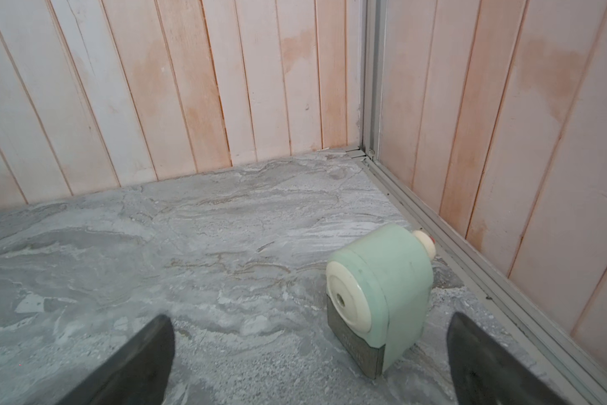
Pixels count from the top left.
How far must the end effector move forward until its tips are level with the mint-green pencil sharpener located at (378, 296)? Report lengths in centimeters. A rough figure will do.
About 6 cm.
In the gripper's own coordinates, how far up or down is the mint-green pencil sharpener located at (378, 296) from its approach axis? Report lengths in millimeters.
You'd move 58 mm down.
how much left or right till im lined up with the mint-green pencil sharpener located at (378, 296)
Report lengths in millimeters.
About 40 mm right, I think.
